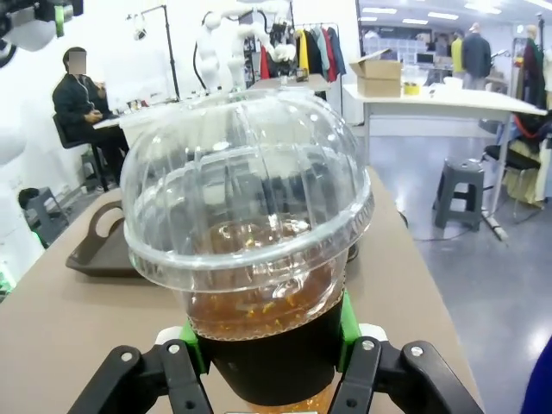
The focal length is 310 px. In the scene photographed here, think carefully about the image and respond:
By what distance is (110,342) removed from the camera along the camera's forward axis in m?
0.276

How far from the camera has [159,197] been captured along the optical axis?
0.304 ft

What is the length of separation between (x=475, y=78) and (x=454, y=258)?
442.4cm

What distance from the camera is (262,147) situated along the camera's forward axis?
0.091m

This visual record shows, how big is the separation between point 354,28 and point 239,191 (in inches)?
180.57

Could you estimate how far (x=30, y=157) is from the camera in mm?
2332

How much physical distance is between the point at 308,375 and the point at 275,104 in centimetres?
10.3

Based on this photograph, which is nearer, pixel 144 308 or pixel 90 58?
pixel 144 308

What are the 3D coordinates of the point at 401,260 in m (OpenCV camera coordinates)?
(0.147, 0.053, 0.346)

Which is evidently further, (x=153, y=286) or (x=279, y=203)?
(x=153, y=286)

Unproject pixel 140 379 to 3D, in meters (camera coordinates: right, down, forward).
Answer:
(-0.046, 0.056, 0.089)

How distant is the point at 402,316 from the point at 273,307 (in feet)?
0.751

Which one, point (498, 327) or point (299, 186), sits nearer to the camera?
point (299, 186)

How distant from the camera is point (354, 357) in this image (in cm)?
9.6

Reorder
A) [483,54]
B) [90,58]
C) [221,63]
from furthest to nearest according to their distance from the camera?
1. [483,54]
2. [90,58]
3. [221,63]

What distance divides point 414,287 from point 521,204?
8.270ft

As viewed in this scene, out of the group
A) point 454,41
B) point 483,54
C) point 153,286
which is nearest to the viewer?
point 153,286

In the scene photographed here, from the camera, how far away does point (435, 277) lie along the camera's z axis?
1514 mm

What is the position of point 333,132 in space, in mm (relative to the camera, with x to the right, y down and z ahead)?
(18, -27, 99)

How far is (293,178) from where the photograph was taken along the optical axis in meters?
0.091

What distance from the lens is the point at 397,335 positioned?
0.848 feet

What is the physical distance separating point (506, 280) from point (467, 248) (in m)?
0.351

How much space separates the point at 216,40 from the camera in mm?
1914
